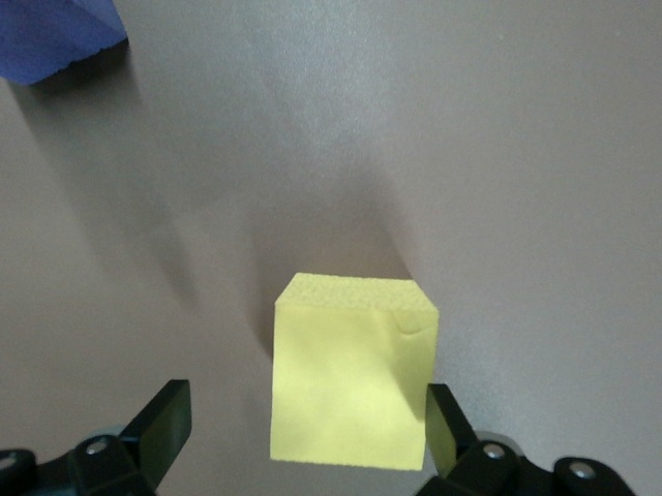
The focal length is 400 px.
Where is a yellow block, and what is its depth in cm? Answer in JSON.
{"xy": [355, 341], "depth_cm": 14.6}
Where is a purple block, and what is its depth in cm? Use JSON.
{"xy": [47, 35], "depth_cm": 16.9}
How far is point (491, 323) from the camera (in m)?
0.204
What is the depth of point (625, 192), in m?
0.193
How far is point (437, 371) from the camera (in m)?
0.209
